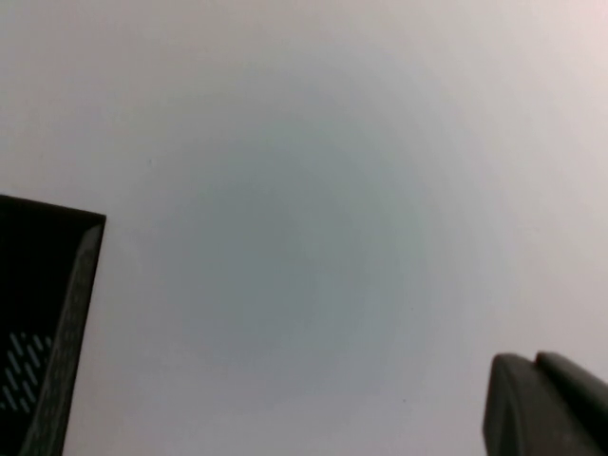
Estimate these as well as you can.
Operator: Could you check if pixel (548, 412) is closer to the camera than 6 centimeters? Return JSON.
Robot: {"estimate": false}
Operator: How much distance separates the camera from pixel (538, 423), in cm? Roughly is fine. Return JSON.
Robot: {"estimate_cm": 9}
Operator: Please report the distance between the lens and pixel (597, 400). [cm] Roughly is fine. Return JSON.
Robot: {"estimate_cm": 9}
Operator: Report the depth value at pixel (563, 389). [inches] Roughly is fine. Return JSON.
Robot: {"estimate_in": 4}
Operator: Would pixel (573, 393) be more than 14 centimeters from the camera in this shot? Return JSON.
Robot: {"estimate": false}
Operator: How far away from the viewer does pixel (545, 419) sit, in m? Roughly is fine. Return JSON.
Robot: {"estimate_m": 0.09}
